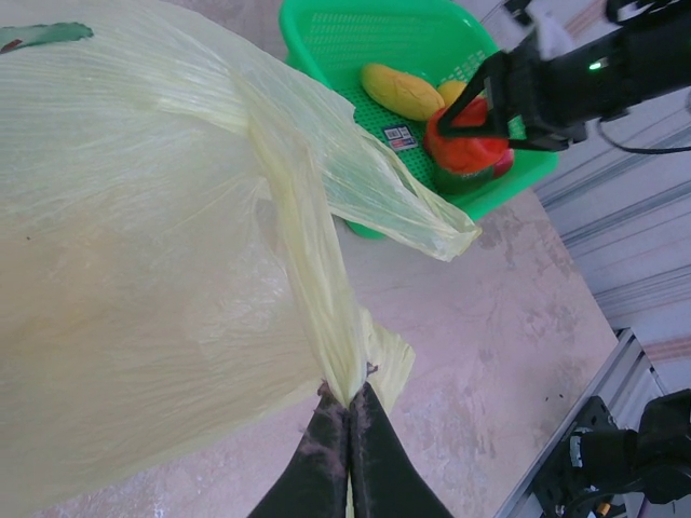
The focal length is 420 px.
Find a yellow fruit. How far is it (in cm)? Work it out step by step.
Location: (402, 92)
Opposite edges: (392, 111), (408, 75)
Size in pixels = sqrt((408 - 392)^2 + (111 - 75)^2) = 39 px
True size ≈ 4.7 cm
Distance = focal length * true size / size in pixels = 420 * 4.7 / 39 = 50.6 cm
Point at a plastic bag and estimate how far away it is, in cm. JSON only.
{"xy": [178, 301], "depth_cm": 29.8}
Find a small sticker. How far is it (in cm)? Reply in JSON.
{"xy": [400, 135], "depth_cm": 53.8}
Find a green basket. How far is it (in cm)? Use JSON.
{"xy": [430, 40], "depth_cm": 57.4}
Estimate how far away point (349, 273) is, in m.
0.41
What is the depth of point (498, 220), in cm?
60.3
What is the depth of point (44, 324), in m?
0.26
